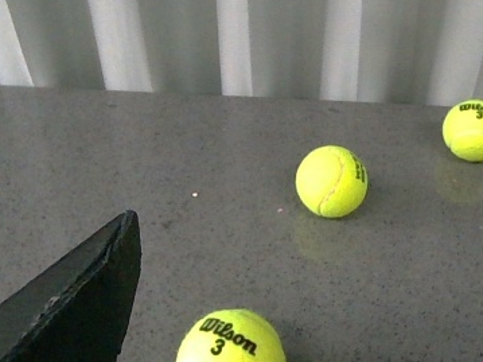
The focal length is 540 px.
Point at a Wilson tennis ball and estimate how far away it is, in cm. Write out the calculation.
Pixel: (475, 124)
Opposite edges: (475, 100), (475, 160)
Apparent size = 160 - 100 = 60 px
True size: about 6.6 cm
Depth = focal length * true size / apparent size = 540 * 6.6 / 60 = 59.4 cm
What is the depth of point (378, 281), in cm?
44.7
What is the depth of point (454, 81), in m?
0.697
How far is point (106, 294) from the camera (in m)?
0.085
